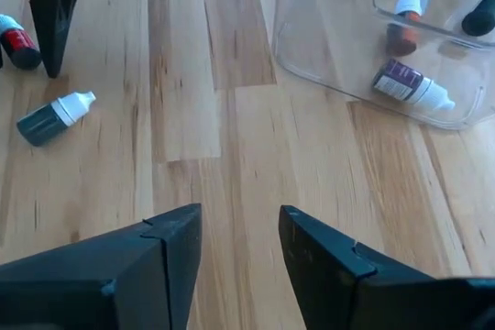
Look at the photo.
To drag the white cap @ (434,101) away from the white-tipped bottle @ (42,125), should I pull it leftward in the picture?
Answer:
No
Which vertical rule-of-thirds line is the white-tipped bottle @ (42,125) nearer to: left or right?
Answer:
Left
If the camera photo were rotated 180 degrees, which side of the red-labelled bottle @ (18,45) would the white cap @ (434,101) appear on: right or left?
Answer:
Left
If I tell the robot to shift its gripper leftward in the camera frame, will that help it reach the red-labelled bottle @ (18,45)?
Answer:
Yes
